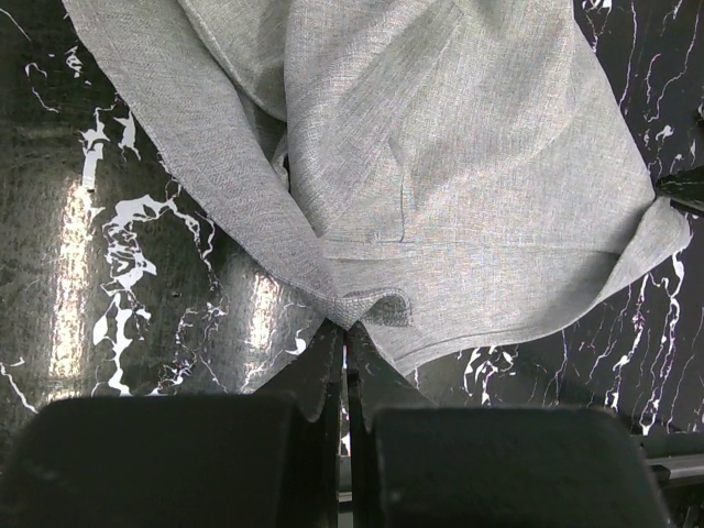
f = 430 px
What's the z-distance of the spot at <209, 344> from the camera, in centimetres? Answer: The depth is 25.3 centimetres.
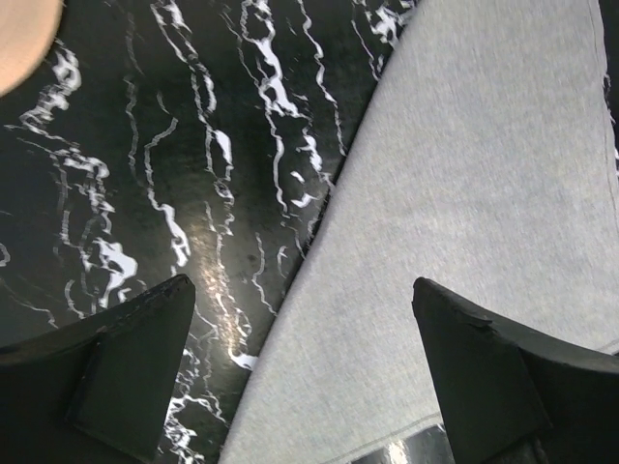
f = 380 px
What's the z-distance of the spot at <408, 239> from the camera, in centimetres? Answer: The depth is 33.1 centimetres.
